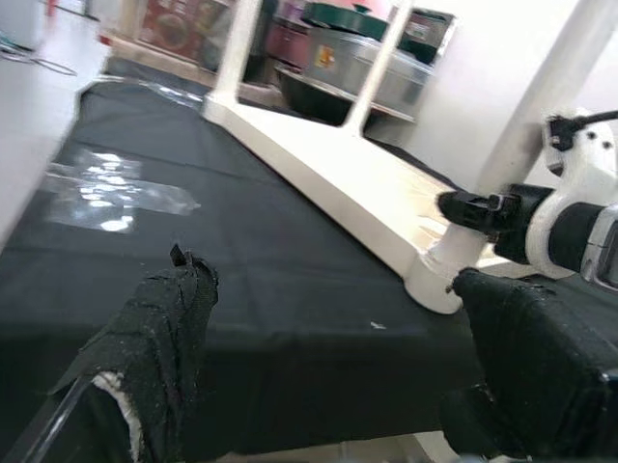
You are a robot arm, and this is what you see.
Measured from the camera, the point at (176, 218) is 33.7 cm away.
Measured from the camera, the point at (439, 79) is 109.7 cm away.
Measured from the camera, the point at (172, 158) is 45.6 cm away.
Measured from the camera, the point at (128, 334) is 6.5 cm away.
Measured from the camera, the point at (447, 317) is 35.6 cm away.
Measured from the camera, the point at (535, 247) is 28.1 cm away.
